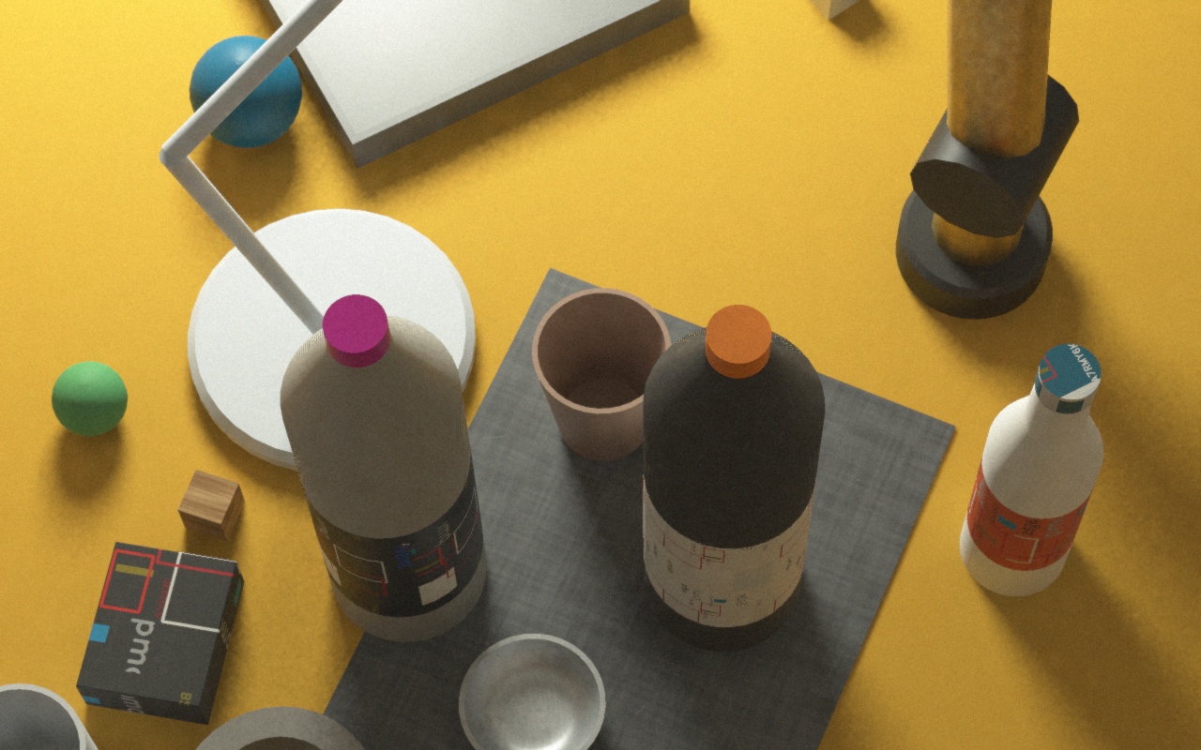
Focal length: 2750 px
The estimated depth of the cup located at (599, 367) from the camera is 158 cm.
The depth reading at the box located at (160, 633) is 150 cm.
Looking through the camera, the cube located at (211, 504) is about 154 cm away.
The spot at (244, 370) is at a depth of 158 cm.
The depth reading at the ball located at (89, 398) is 155 cm.
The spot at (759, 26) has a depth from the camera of 169 cm.
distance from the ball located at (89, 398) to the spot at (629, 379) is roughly 31 cm
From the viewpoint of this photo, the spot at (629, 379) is 158 cm away.
